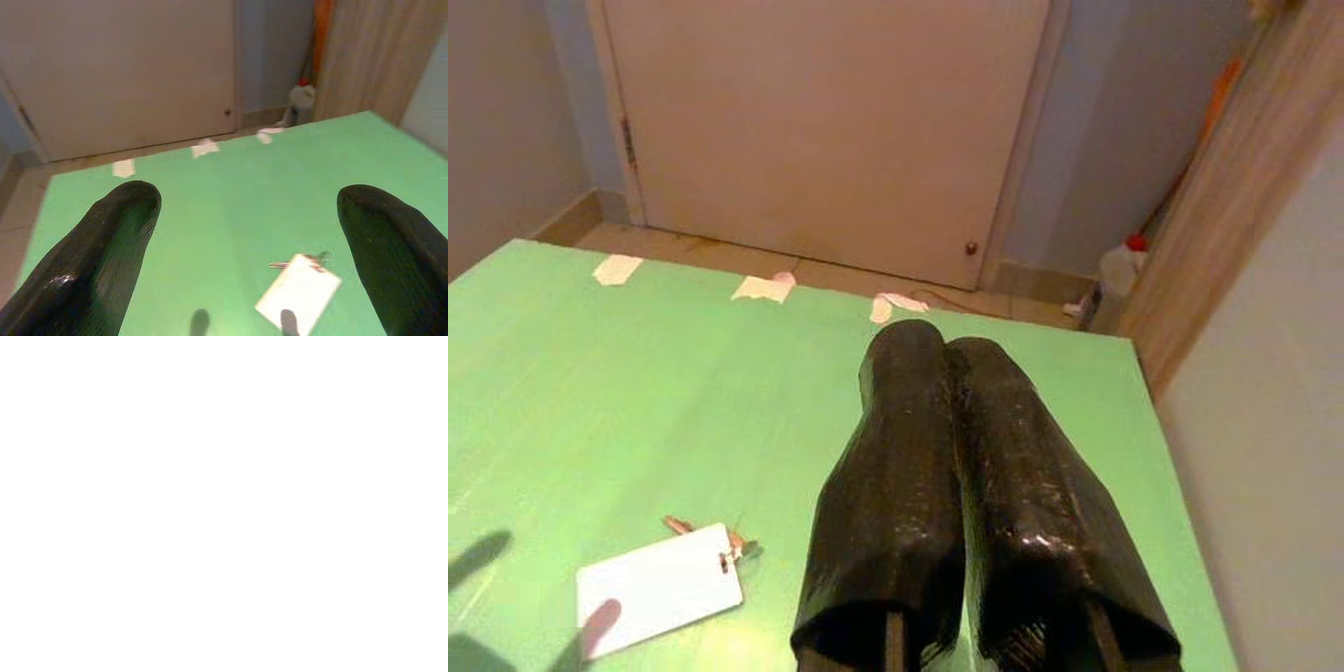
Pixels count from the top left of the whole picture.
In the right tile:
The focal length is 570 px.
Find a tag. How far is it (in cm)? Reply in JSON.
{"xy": [660, 589], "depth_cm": 29.7}
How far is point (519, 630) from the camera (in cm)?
27.6
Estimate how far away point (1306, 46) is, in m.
0.603
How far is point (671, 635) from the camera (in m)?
0.283
